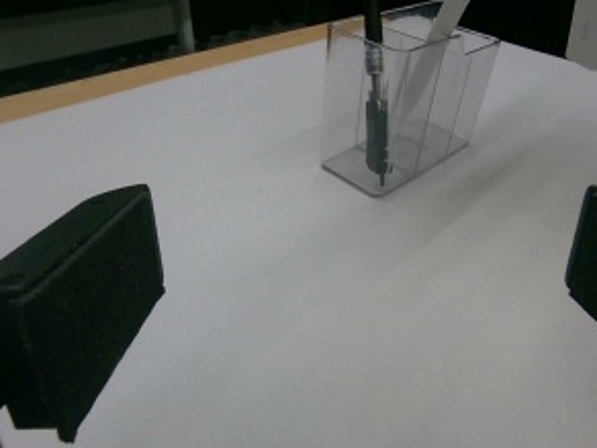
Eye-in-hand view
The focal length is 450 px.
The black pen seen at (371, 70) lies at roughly 258 millimetres from the camera.
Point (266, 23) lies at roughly 2647 millimetres from the camera.
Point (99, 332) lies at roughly 72 millimetres from the camera.
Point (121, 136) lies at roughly 366 millimetres from the camera.
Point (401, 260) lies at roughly 258 millimetres from the camera.
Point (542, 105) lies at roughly 433 millimetres from the camera.
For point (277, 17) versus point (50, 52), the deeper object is point (277, 17).
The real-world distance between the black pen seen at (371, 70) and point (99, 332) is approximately 227 millimetres.
